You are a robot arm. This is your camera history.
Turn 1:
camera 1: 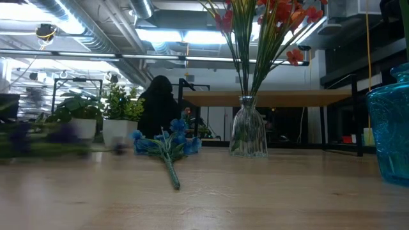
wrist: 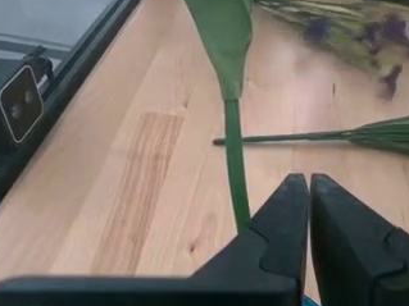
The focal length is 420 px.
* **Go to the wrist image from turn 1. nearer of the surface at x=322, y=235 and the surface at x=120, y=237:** the surface at x=322, y=235
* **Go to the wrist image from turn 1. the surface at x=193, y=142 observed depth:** 34 cm
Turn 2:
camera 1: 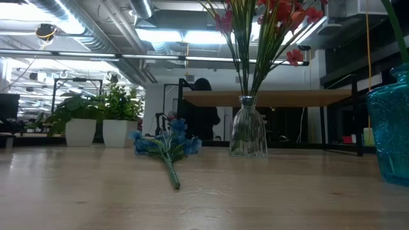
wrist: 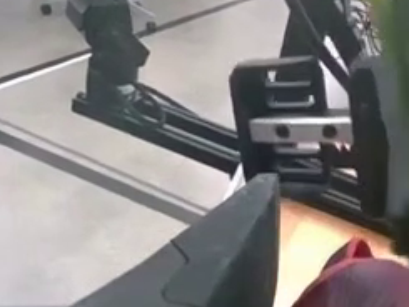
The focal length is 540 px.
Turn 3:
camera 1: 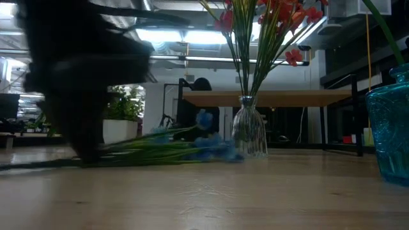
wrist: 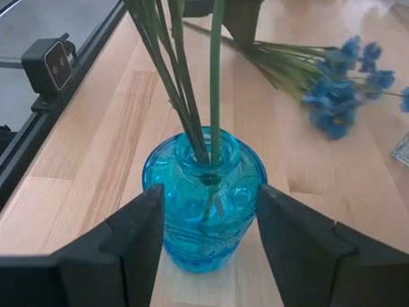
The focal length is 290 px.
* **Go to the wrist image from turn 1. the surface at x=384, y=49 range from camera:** 48 cm
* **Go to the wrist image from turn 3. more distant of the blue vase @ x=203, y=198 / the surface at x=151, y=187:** the blue vase @ x=203, y=198
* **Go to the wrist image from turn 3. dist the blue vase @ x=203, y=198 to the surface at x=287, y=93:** 26 cm
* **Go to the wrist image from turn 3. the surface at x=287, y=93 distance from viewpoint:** 35 cm
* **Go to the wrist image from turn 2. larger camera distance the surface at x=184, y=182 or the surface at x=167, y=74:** the surface at x=167, y=74
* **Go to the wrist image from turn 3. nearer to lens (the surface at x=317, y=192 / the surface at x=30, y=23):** the surface at x=317, y=192
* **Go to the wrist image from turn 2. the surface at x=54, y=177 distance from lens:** 202 cm
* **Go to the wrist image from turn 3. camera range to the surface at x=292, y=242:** 8 cm
